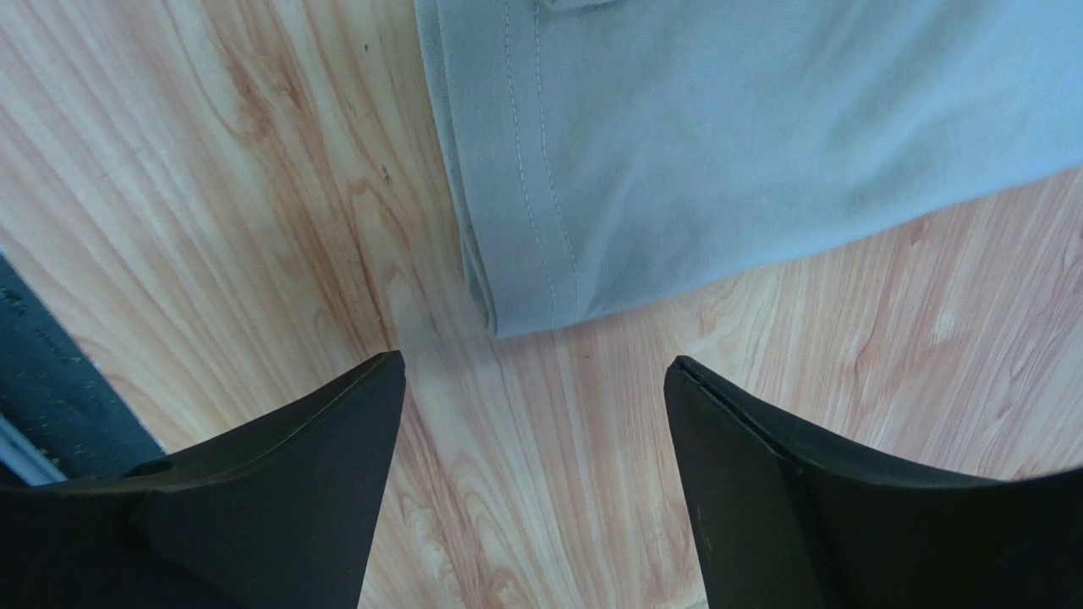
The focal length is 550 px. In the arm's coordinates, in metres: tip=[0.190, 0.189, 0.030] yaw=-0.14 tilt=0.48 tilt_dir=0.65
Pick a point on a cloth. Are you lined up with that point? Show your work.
Cloth: at (689, 138)
Where the gripper would land: (517, 340)
Error right in the image: about 0.052 m
Error up in the image: about 0.053 m
Image right, in the arm's axes = (cos(yaw), sin(yaw)) = (cos(-0.14), sin(-0.14)) = (0.990, -0.140)
Image up, in the arm's axes = (-sin(yaw), cos(yaw)) = (0.140, 0.990)
Move = error right * image right + error up * image up = 0.052 * (0.990, -0.140) + 0.053 * (0.140, 0.990) = (0.059, 0.045) m
Target = tip + move = (0.190, 0.189) + (0.059, 0.045) = (0.249, 0.234) m
Distance to move = sqrt(0.059^2 + 0.045^2) = 0.074 m
Lined up (within 0.02 m)? 0.074 >= 0.02, so no
